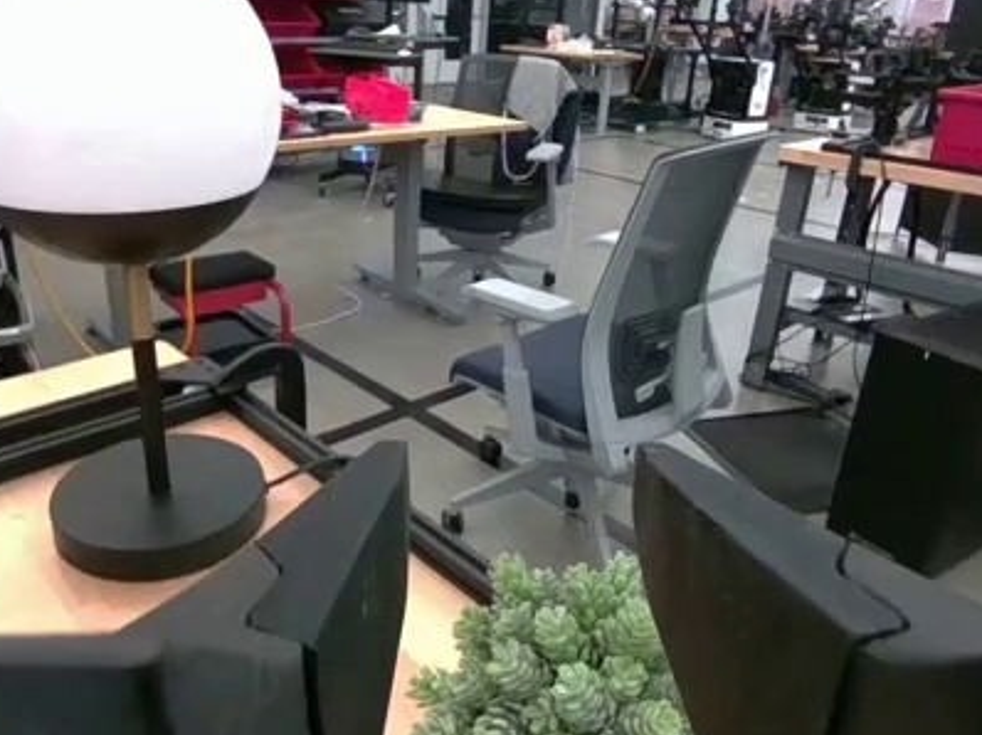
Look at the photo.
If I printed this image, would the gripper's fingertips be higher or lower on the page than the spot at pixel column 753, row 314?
In the image, the gripper's fingertips appear lower than the spot at pixel column 753, row 314.

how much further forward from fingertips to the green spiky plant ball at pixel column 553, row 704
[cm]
The green spiky plant ball at pixel column 553, row 704 is 13.3 centimetres ahead.

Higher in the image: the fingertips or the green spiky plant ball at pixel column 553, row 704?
In the image, the fingertips appear higher than the green spiky plant ball at pixel column 553, row 704.

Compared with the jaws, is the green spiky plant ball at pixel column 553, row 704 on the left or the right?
Pretty sure it's right.

